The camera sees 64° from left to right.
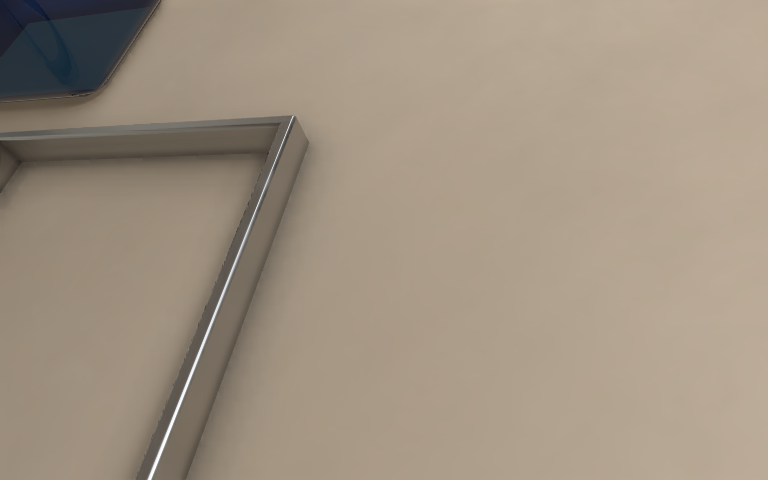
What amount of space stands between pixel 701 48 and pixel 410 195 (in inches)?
7.69

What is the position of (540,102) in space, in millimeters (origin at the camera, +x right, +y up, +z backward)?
(96, 84, -379)

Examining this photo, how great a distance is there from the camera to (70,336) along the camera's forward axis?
0.37 m

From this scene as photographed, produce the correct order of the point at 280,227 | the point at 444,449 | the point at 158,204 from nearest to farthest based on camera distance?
the point at 444,449, the point at 280,227, the point at 158,204

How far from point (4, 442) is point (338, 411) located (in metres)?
0.19

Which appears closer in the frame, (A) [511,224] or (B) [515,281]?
(B) [515,281]

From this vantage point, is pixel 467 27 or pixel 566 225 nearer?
pixel 566 225

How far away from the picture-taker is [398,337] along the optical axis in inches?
12.18

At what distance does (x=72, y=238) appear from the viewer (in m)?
0.42

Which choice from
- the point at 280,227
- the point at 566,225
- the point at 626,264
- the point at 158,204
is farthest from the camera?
the point at 158,204

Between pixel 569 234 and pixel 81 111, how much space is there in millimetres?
410

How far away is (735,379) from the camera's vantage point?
256 millimetres

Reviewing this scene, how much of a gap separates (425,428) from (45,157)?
37.6 cm

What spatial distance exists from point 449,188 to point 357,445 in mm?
153

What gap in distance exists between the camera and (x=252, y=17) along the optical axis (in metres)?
0.53

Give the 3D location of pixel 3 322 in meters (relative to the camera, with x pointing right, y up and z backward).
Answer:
(-0.240, -0.052, -0.390)

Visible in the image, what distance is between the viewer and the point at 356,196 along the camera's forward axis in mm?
374

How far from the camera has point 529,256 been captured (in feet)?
1.04

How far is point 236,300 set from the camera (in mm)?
334

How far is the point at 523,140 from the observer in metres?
0.36

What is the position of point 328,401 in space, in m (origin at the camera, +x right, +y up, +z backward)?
(-0.027, -0.078, -0.299)

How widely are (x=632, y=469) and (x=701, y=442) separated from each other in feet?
0.10

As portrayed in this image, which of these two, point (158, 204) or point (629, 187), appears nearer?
point (629, 187)
